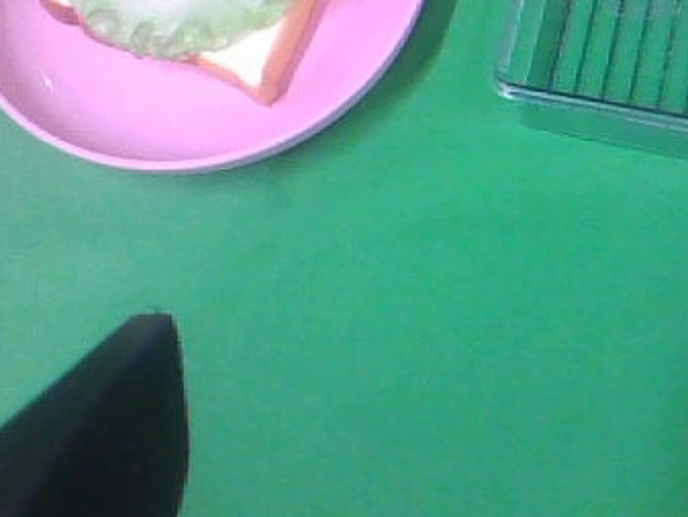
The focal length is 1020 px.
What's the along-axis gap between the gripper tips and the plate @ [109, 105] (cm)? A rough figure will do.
30 centimeters
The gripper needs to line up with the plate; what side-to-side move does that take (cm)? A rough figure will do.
left by 13 centimeters
